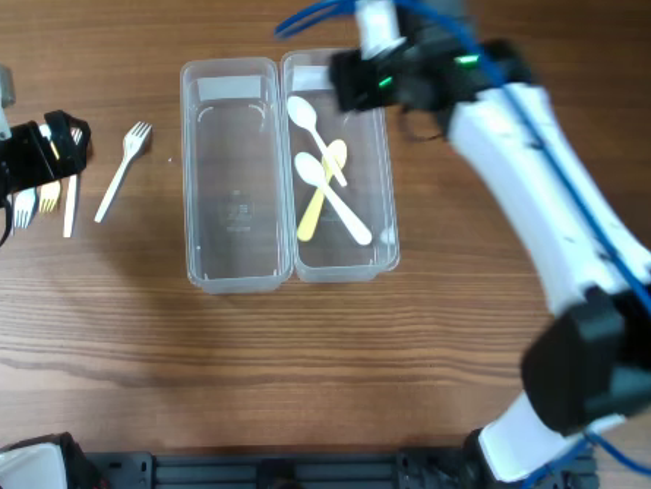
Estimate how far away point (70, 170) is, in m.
0.70
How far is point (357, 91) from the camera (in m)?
0.70
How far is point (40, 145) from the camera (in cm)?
67.6
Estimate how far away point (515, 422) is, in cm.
60.2
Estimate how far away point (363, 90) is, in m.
0.70
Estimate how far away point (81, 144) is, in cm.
73.8
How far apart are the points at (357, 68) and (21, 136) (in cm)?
35.2
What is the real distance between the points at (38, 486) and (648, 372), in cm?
51.6
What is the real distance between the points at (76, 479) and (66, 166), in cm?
33.1
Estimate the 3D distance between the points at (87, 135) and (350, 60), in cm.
30.1
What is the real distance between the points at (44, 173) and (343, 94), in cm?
32.8
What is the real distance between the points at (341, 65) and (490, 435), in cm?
40.8
